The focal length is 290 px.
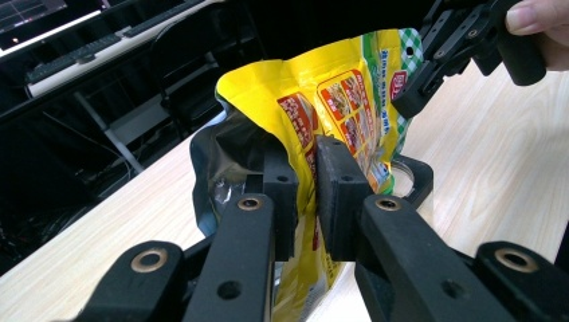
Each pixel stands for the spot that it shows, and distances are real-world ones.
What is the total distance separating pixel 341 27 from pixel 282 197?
5.685ft

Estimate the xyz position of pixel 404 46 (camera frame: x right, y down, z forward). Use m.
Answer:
(0.087, -0.084, 0.211)

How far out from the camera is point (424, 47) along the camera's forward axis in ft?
0.769

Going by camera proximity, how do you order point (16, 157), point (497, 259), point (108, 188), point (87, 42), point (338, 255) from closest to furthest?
point (497, 259) → point (338, 255) → point (16, 157) → point (87, 42) → point (108, 188)

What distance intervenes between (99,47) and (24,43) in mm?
327

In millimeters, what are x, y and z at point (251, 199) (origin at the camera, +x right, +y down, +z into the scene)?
(-9, 10, 76)

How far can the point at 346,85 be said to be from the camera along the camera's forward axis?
0.154 meters

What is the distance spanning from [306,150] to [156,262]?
68mm

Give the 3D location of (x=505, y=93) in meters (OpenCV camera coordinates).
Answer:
(0.318, -0.098, 0.416)

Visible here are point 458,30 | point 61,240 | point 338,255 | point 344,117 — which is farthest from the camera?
point 61,240

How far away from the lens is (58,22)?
1394 millimetres

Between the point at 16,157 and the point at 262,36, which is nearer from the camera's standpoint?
the point at 16,157

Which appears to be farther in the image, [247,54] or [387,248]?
[247,54]

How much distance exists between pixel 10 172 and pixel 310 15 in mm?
1761

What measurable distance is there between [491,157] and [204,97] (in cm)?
122.7

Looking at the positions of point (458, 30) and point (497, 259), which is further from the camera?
point (458, 30)

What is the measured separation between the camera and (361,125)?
0.164 m

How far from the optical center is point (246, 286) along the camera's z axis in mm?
51

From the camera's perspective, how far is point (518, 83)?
25.5 cm

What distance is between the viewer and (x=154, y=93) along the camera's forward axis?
6.472ft

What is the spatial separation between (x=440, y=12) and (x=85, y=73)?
1.160 metres

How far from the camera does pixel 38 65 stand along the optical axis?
1.420 meters

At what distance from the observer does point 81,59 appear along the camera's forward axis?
1.255 m
